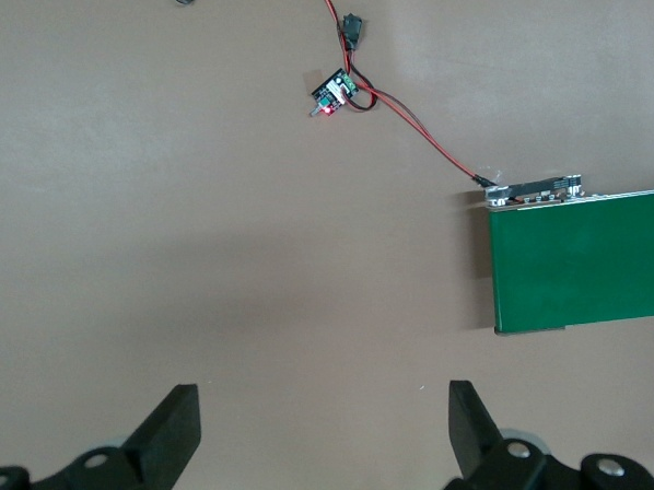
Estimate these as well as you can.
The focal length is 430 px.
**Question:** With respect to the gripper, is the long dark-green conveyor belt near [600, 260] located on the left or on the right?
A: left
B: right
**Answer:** B

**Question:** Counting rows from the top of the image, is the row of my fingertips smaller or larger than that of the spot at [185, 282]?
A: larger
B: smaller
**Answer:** A

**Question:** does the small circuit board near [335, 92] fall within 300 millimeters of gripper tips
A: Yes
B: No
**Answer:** B

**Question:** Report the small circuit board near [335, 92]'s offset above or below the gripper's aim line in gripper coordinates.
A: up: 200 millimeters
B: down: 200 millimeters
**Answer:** A

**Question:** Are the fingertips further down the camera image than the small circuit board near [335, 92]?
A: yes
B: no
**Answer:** A

